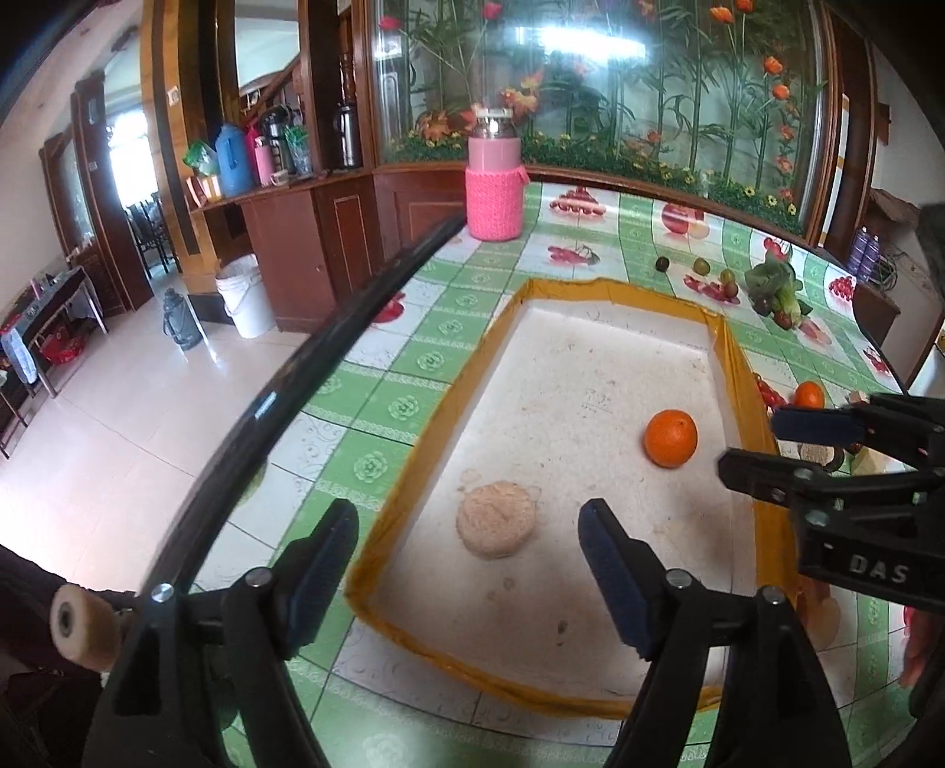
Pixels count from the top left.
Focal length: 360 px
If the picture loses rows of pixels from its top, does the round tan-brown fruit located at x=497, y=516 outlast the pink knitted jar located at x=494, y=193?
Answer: yes
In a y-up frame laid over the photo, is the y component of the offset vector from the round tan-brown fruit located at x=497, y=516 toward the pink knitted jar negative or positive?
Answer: positive
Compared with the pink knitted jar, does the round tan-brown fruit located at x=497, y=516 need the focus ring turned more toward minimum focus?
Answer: yes
